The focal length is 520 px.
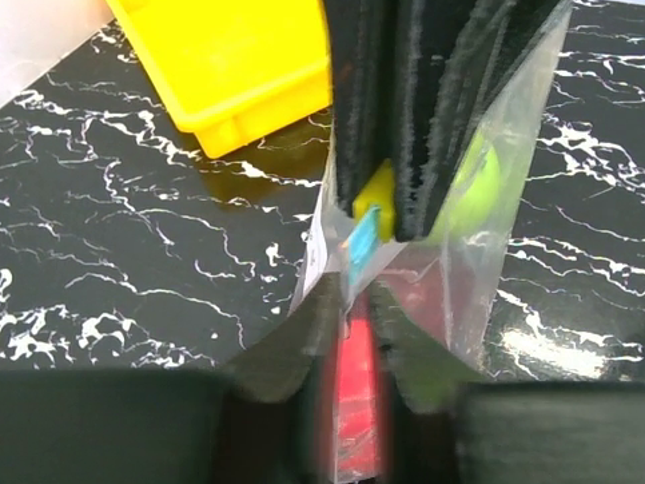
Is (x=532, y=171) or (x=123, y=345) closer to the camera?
(x=123, y=345)

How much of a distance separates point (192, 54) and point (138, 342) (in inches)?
14.71

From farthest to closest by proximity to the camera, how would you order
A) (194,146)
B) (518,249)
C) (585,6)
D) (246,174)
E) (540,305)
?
1. (585,6)
2. (194,146)
3. (246,174)
4. (518,249)
5. (540,305)

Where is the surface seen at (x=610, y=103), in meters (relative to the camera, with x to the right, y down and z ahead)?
(0.277, -0.133, 0.475)

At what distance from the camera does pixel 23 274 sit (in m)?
0.464

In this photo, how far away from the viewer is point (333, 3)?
0.077 meters

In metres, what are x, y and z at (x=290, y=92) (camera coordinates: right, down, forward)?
(-0.030, -0.140, 0.488)

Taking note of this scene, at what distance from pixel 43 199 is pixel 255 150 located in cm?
20.9

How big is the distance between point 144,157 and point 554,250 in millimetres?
395

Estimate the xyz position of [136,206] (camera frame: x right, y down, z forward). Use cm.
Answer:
(-17.0, -3.3, 49.2)

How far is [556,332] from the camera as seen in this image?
353mm

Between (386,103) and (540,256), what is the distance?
13.18 inches

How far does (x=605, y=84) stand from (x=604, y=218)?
0.570ft

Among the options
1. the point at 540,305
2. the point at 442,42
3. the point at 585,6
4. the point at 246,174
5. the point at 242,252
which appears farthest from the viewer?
the point at 585,6

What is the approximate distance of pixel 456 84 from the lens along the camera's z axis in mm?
76

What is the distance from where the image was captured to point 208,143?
491 millimetres

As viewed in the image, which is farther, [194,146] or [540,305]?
[194,146]

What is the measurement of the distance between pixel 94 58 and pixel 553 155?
556 mm

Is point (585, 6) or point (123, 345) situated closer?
point (123, 345)

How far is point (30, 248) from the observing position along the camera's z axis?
0.482m

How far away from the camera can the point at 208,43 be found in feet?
2.085

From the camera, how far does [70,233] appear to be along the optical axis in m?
0.485

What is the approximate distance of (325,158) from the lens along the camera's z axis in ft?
1.612
